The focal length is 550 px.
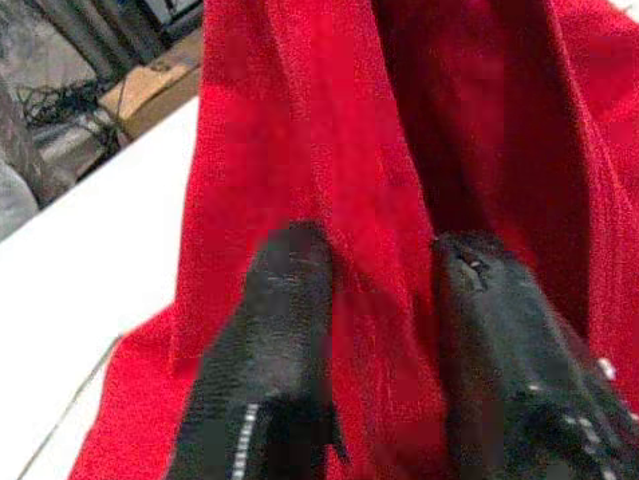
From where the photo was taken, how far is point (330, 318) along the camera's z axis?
0.07 metres

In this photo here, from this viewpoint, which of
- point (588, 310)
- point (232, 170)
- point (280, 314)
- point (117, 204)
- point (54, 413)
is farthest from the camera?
point (117, 204)

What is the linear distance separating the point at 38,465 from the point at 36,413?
32mm

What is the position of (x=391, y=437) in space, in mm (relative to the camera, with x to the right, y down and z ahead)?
(11, 31, 86)

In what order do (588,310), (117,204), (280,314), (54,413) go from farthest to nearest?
1. (117,204)
2. (54,413)
3. (588,310)
4. (280,314)

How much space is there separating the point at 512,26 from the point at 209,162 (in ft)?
0.29

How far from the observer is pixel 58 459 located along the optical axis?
12.32 inches

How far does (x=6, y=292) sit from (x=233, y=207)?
43.5 cm

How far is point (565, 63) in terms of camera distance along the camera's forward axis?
0.09 m

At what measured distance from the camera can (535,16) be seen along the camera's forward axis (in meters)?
0.09

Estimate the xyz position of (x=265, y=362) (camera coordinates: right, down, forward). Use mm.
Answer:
(-6, 14, 62)

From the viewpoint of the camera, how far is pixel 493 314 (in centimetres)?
6.8

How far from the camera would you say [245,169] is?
0.500 ft

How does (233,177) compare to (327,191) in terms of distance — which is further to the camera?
(233,177)

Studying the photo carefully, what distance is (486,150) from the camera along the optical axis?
113mm

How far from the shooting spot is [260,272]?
0.251 feet

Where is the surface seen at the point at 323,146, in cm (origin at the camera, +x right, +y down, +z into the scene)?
(0.1, -1.5, 8.9)

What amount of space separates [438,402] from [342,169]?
0.127 ft

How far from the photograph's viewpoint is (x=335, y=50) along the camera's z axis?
3.53 inches

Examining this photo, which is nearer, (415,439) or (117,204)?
(415,439)

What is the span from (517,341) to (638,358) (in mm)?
57

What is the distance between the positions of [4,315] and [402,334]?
478 millimetres

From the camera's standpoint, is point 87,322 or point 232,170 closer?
point 232,170
